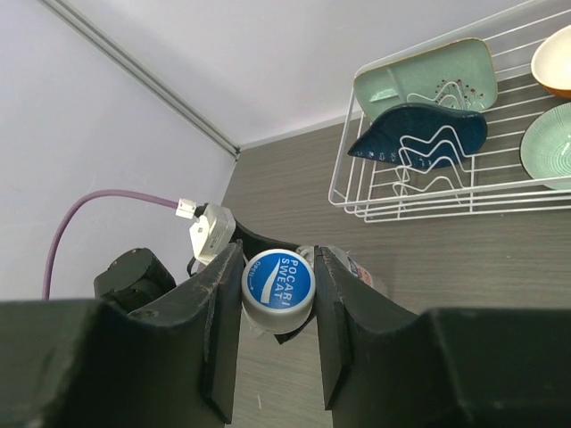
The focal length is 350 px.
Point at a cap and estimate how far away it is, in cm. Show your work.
Position in the image: (278, 283)
Edges: (278, 249), (278, 334)
Apparent size = 334 - 249 = 85 px
Physical size ≈ 3.3 cm
Depth = focal length * physical size / apparent size = 350 * 3.3 / 85 = 13.6 cm
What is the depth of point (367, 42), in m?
0.646
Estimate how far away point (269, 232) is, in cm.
78.2
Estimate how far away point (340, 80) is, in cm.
74.5
